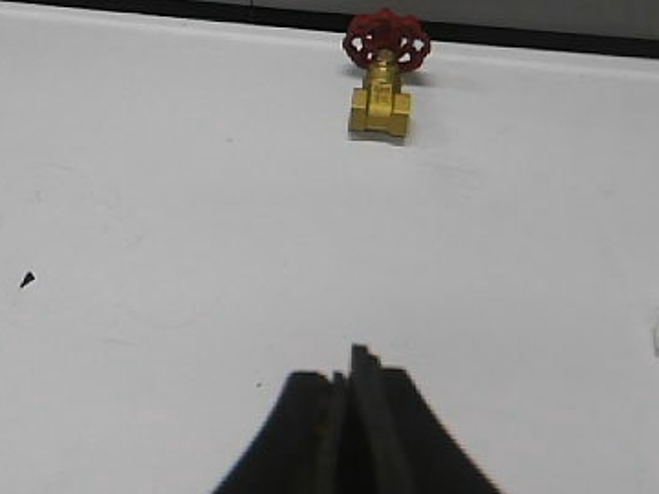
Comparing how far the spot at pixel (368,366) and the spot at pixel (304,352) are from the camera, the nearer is the spot at pixel (368,366).
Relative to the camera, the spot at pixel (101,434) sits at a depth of 14.7 inches.
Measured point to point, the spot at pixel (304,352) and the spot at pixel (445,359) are 2.6 inches apart.
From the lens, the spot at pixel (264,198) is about 18.7 inches away.
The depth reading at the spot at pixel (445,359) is 16.2 inches.
